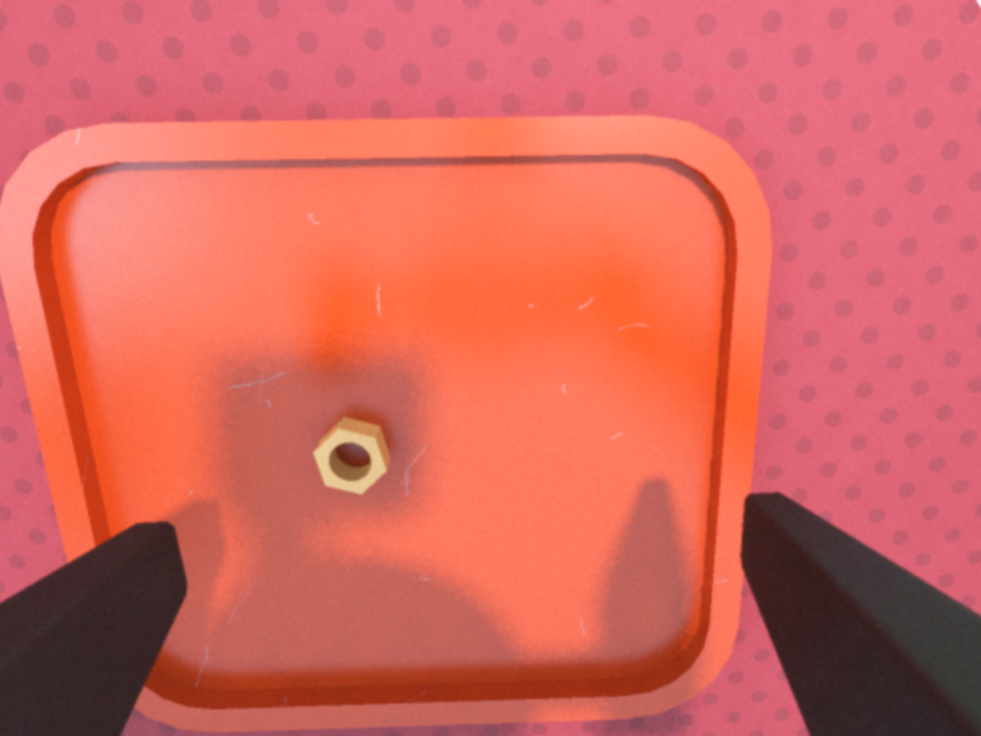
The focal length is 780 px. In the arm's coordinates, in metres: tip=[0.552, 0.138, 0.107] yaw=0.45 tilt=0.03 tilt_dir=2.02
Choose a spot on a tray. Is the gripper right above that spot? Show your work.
Tray: at (481, 367)
Where the gripper would land: (473, 419)
Error right in the image: about 0.003 m
Error up in the image: about 0.014 m
Image right, in the arm's axes = (cos(yaw), sin(yaw)) = (cos(0.45), sin(0.45)) = (0.900, 0.435)
Image up, in the arm's axes = (-sin(yaw), cos(yaw)) = (-0.435, 0.900)
Move = error right * image right + error up * image up = 0.003 * (0.900, 0.435) + 0.014 * (-0.435, 0.900) = (-0.003, 0.014) m
Target = tip + move = (0.552, 0.138) + (-0.003, 0.014) = (0.549, 0.152) m
Distance to move = sqrt((-0.003)^2 + 0.014^2) = 0.014 m
Lined up (within 0.02 m)? 0.014 < 0.02, so yes
